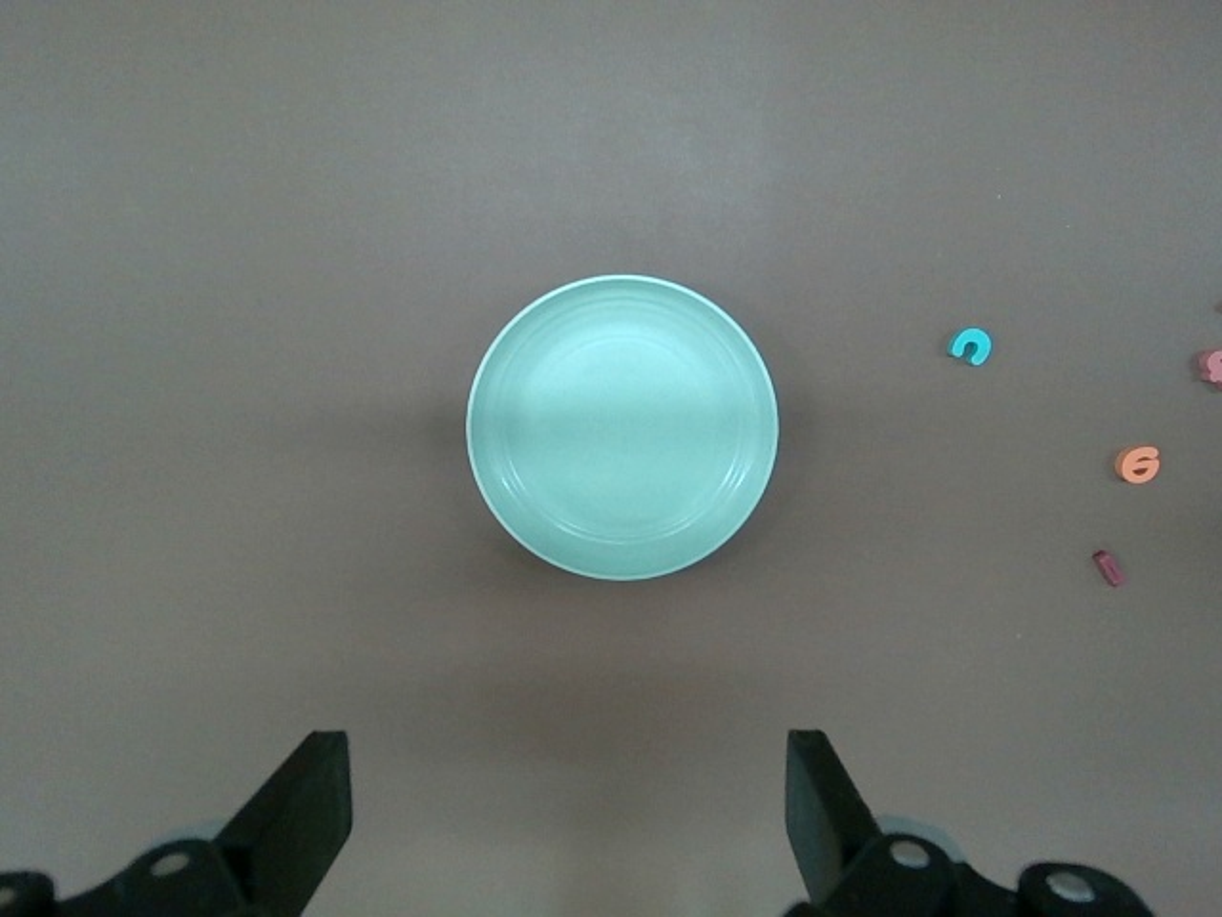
**Question:** distance camera the green plate
Roughly is fine.
**Answer:** About 487 mm

**Question:** Am I right that the green plate is wider than 500 mm? Reply YES or NO.
**Answer:** NO

